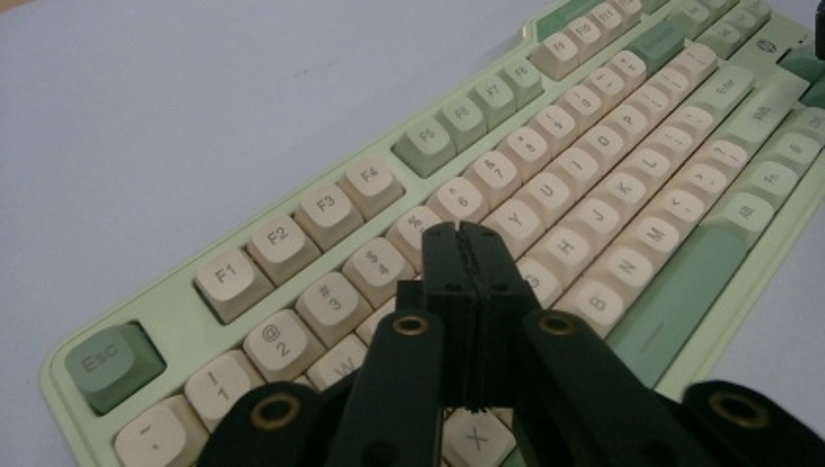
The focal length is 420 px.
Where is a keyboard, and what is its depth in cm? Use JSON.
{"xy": [625, 144], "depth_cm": 17.4}
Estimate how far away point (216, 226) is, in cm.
18.2
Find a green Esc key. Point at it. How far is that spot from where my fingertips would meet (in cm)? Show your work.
Where the fingertips would meet: at (448, 261), depth ≈ 11.4 cm
Green Esc key: at (115, 362), depth ≈ 11.3 cm
Forward = object depth − fingertip depth = 11.3 − 11.4 = -0.1 cm
Right of the fingertips ≈ -9.0 cm
Down from the fingertips ≈ 2.7 cm
Straight-line distance = √(forward² + right² + down²) = √((-0.1)² + (-9.0)² + 2.7²) = 9.4 cm
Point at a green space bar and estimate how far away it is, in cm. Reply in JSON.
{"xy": [650, 333], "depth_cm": 13.0}
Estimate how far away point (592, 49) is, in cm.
20.1
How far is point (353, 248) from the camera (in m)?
0.142
